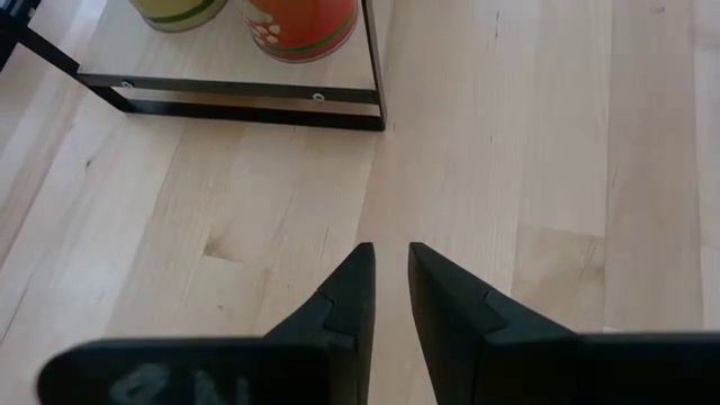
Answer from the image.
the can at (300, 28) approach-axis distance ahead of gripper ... 11.4 centimetres
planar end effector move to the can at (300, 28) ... left: 4.2 centimetres / up: 7.4 centimetres
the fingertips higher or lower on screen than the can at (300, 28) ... lower
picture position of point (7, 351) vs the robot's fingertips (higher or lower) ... lower
